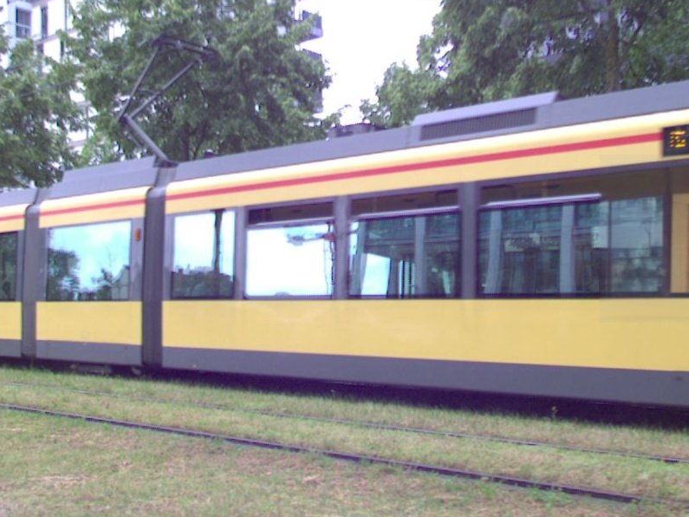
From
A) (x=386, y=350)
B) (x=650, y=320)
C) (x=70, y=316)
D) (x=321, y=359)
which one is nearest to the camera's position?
(x=650, y=320)

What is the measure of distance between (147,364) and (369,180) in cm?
475

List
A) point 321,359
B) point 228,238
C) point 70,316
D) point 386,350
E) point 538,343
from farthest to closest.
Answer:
point 70,316, point 228,238, point 321,359, point 386,350, point 538,343

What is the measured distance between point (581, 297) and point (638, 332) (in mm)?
645

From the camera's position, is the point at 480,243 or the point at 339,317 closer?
the point at 339,317

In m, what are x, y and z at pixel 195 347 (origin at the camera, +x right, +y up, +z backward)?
(-2.13, -1.23, -12.21)

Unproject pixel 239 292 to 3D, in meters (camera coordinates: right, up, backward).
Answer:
(-1.48, -0.47, -12.05)

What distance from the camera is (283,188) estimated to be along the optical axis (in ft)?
37.0

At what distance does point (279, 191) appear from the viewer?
11.3 metres

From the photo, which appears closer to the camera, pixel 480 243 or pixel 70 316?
pixel 480 243

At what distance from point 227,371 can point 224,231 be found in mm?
1917

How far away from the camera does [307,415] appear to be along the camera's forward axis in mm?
9665

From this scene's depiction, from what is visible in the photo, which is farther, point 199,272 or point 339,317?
point 199,272

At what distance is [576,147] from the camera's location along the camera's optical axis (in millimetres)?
8815

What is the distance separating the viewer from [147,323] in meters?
12.9

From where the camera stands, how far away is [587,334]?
8.63 m

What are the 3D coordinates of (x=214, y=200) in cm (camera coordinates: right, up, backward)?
(-185, 80, -1221)

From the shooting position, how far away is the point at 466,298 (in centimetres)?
956

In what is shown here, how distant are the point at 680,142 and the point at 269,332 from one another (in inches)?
216

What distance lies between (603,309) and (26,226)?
10.5 metres

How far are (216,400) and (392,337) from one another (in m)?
2.45

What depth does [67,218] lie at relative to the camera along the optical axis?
1438 cm

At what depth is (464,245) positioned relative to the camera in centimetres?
1239
